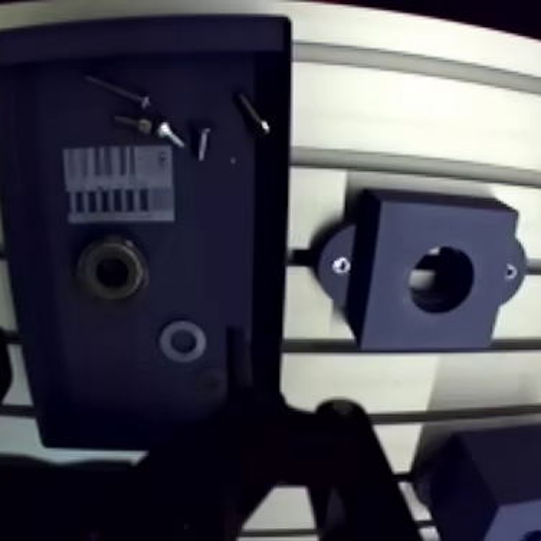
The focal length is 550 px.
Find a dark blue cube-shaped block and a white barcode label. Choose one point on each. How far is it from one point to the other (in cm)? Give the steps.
Dark blue cube-shaped block: at (505, 489), depth ≈ 26.5 cm
White barcode label: at (120, 189), depth ≈ 25.0 cm
Offset across the image ≈ 26.3 cm
Depth offset = 26.5 - 25.0 = 1.5 cm
Straight-line distance = sqrt(offset across the image^2 + depth offset^2) = sqrt(26.3^2 + 1.5^2) = 26.3 cm
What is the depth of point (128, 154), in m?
0.243
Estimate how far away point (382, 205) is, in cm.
23.6
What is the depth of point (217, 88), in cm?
23.2
